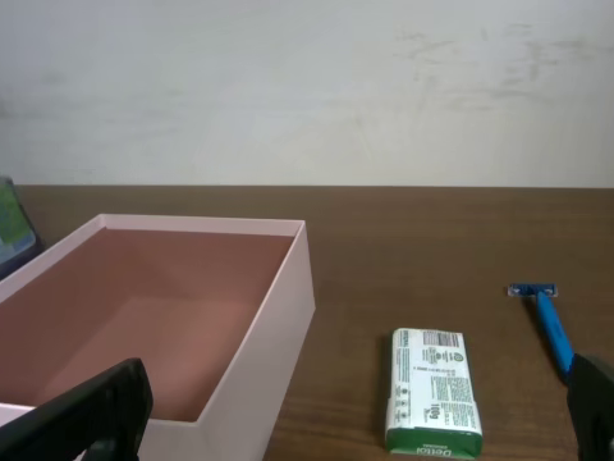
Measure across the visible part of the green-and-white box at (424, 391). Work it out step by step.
Physical span ≈ 5.3 cm
Opposite edges: (389, 389), (473, 395)
Apparent span = √((473 − 389)² + (395 − 389)²) = 84 px
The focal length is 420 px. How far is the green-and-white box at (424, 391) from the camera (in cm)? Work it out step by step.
Depth = focal length × physical span ÷ apparent span = 420 × 5.3 ÷ 84 = 26.5 cm
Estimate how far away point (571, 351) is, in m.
0.312
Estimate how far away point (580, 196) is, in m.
0.567
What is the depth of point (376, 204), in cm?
57.7
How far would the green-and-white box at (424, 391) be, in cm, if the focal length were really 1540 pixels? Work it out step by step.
Depth = focal length × physical span ÷ apparent span = 1540 × 5.3 ÷ 84 = 97.2 cm
